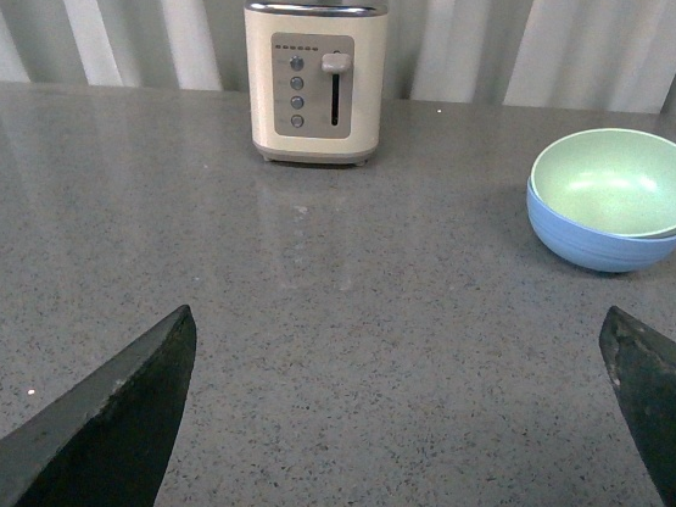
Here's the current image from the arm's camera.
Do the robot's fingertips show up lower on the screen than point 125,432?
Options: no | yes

no

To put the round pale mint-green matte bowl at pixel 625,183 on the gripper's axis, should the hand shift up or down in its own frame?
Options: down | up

down

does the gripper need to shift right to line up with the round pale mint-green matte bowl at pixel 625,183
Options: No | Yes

Yes

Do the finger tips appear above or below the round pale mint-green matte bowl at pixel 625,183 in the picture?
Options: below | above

below

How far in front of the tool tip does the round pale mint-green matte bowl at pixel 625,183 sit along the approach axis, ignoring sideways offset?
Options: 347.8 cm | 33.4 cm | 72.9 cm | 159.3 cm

33.4 cm

